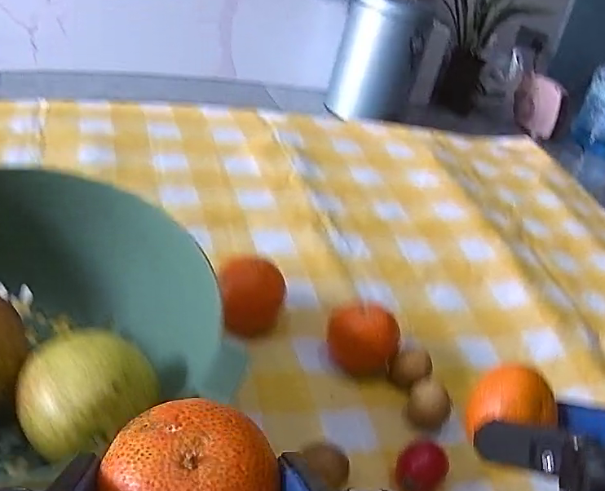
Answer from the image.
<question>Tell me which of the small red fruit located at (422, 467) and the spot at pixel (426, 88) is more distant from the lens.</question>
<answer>The spot at pixel (426, 88).</answer>
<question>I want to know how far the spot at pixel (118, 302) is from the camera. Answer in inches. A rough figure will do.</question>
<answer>13 in.</answer>
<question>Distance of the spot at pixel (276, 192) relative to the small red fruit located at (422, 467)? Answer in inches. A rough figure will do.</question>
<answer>11 in.</answer>
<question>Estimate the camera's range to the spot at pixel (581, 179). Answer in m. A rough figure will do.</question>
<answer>2.15 m.</answer>
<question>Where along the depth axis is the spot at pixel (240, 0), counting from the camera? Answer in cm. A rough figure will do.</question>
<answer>171 cm.</answer>
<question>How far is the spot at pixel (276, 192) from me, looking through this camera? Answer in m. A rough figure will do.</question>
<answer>0.51 m.</answer>
